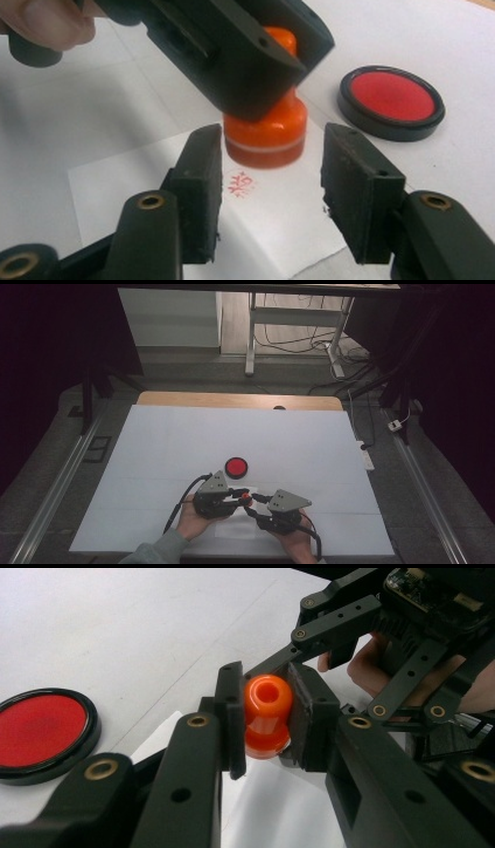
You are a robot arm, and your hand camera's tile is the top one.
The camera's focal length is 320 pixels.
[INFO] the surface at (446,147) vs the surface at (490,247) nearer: surface at (490,247)
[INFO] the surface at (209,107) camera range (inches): 8.4
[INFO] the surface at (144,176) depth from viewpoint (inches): 6.8
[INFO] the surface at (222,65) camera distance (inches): 3.0
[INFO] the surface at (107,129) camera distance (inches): 7.7
